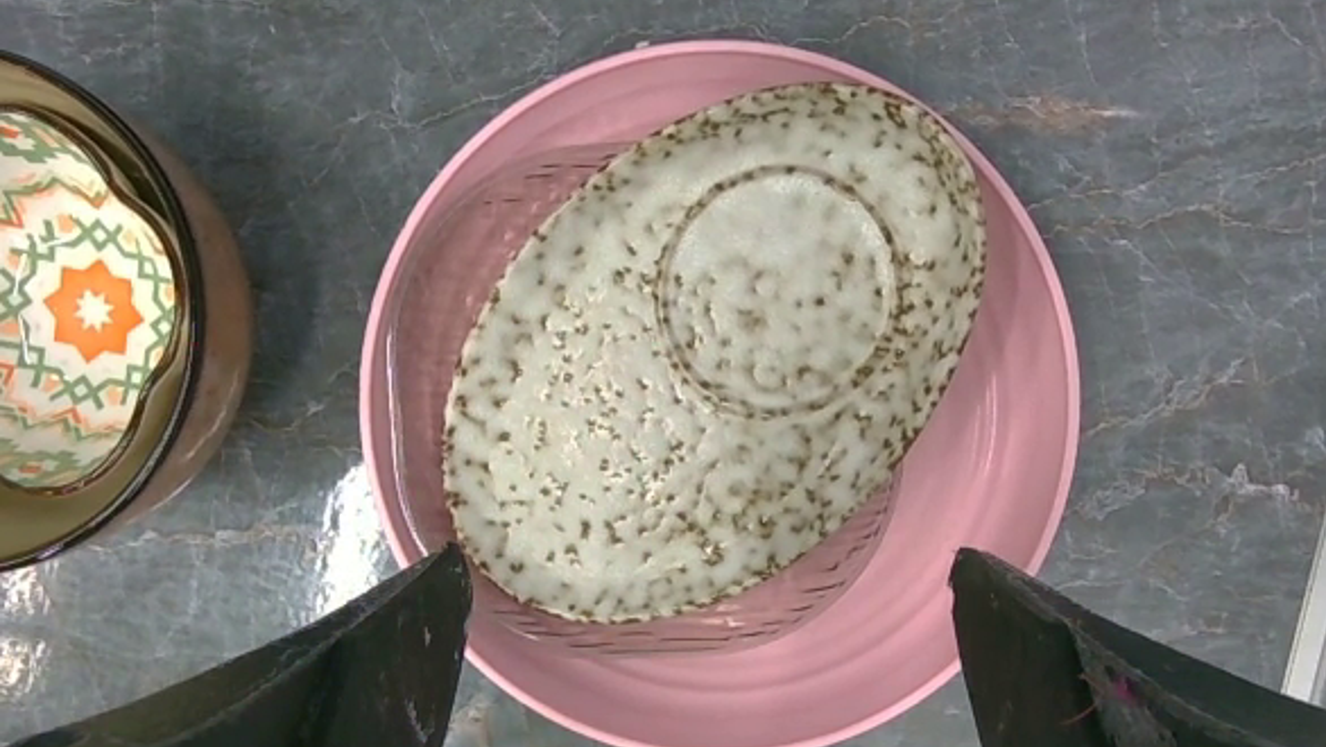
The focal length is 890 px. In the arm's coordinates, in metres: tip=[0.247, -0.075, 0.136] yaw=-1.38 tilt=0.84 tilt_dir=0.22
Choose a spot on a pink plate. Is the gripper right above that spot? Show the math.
Pink plate: pixel (983, 483)
Where the gripper would land: (723, 519)
Offset right in the image ≈ 0.077 m
Offset up in the image ≈ 0.010 m
Image right, in the arm's axes = (cos(yaw), sin(yaw)) = (cos(-1.38), sin(-1.38)) = (0.190, -0.982)
Image up, in the arm's axes = (-sin(yaw), cos(yaw)) = (0.982, 0.190)
Move = offset right × image right + offset up × image up = 0.077 × (0.190, -0.982) + 0.010 × (0.982, 0.190) = (0.024, -0.074) m
Goal = tip + move = (0.247, -0.075) + (0.024, -0.074) = (0.271, -0.149) m
Distance to move = √(0.024² + (-0.074)²) = 0.078 m
Lined up (within 0.02 m)? 0.078 ≥ 0.02, so no
